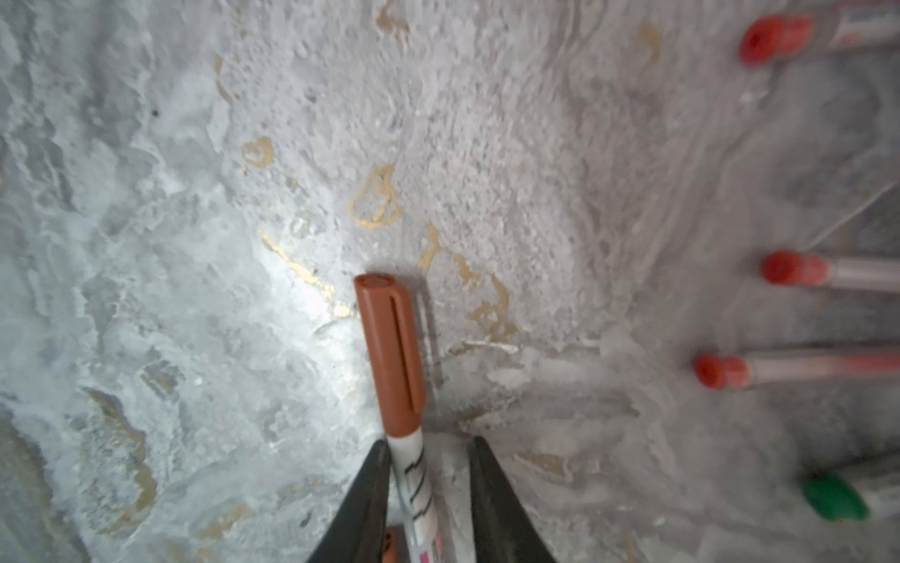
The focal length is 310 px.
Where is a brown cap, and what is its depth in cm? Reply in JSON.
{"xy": [389, 321], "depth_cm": 7.6}
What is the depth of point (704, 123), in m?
0.077
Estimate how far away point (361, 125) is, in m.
0.081
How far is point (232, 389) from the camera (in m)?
0.097
